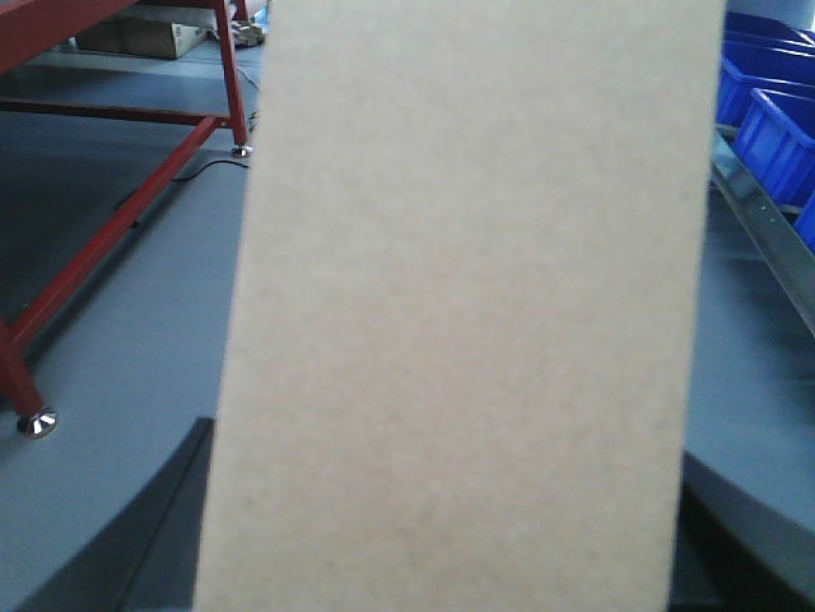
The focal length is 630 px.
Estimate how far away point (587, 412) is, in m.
0.074
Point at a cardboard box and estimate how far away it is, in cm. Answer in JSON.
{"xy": [473, 318], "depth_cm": 7.4}
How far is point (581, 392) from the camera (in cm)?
7.4
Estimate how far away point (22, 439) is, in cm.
115.6
